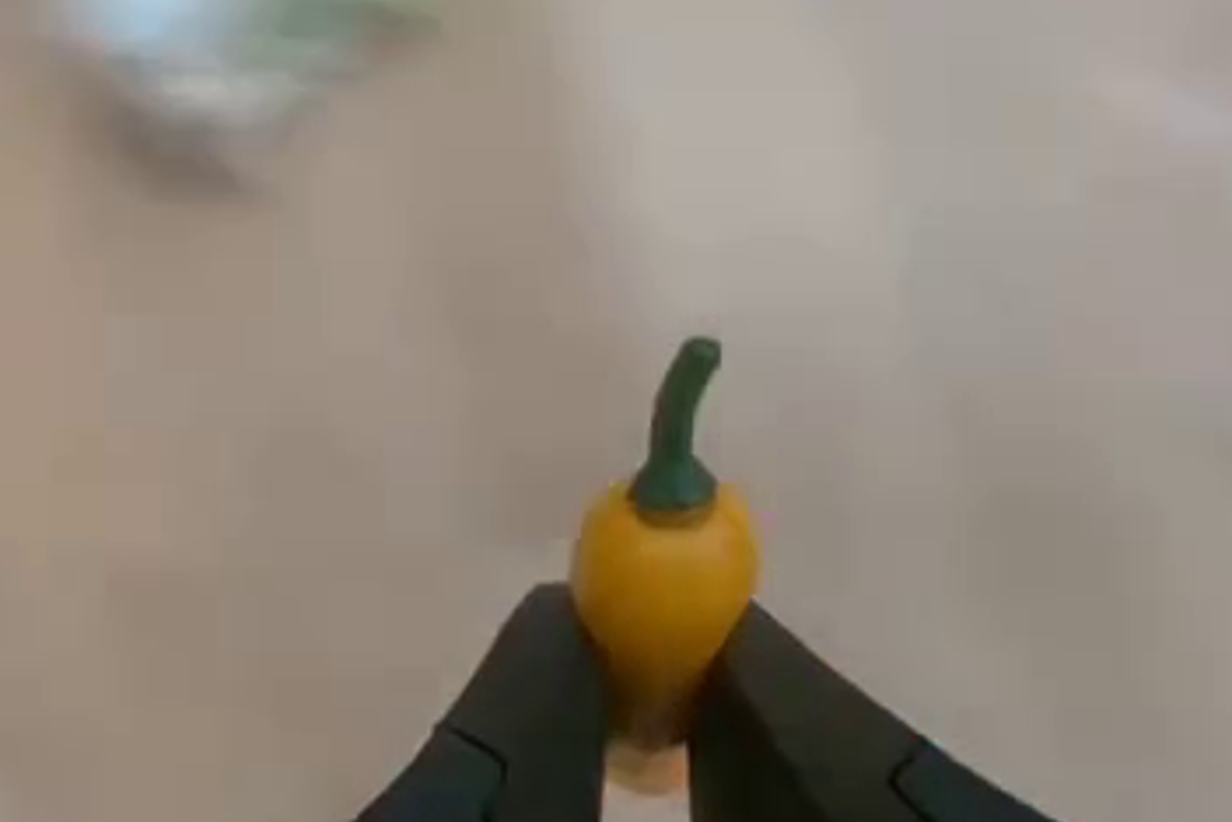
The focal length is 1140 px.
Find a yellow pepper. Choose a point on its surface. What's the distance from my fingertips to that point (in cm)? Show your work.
Where the fingertips would meet: at (666, 640), depth ≈ 10.9 cm
Yellow pepper: at (666, 543), depth ≈ 8.8 cm
Ahead = object depth - fingertip depth = 8.8 - 10.9 = -2.1 cm
Right of the fingertips ≈ -0.2 cm
Down from the fingertips ≈ -1.1 cm
Total distance = sqrt(ahead^2 + right^2 + down^2) = sqrt((-2.1)^2 + (-0.2)^2 + (-1.1)^2) = 2.4 cm
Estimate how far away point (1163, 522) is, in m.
0.217
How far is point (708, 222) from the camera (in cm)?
23.0
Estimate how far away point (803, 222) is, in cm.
22.6
